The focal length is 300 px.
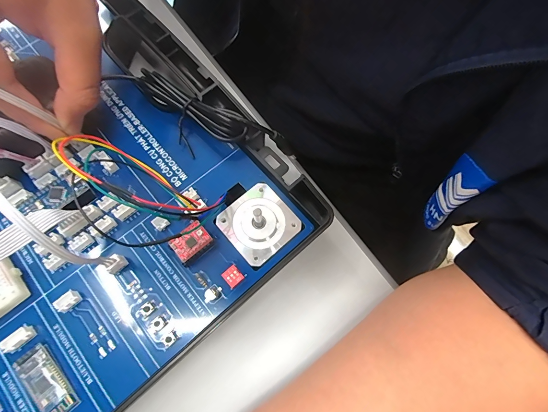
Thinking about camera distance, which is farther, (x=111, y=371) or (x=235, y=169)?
(x=235, y=169)

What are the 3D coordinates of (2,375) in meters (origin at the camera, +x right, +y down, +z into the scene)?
(-0.143, 0.089, 0.163)

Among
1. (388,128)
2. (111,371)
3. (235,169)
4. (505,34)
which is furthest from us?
(388,128)

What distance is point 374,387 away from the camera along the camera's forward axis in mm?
145

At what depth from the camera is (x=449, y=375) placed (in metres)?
0.140

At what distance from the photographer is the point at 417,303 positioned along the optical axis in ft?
0.563

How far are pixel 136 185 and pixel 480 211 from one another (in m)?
0.214

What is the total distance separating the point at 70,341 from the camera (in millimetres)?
169

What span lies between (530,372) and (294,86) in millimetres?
277

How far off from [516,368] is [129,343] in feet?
0.633

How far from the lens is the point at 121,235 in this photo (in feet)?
0.621

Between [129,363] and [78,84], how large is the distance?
15.3 cm

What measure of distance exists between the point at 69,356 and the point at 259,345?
0.108m

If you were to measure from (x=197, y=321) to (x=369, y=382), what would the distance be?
95 millimetres

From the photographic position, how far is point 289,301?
0.699ft

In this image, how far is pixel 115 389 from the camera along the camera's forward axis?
0.163m

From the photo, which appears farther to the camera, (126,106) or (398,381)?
(126,106)

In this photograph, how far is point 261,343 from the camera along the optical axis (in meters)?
0.205

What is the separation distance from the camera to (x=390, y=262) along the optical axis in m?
0.296

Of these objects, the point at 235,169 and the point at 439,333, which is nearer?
the point at 439,333

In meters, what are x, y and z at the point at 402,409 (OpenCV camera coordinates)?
(0.057, 0.090, 0.137)

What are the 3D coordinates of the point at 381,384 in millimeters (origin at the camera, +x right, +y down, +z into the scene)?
(51, 84, 145)

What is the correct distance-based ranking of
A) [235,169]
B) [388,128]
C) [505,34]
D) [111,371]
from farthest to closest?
[388,128] > [235,169] > [111,371] > [505,34]
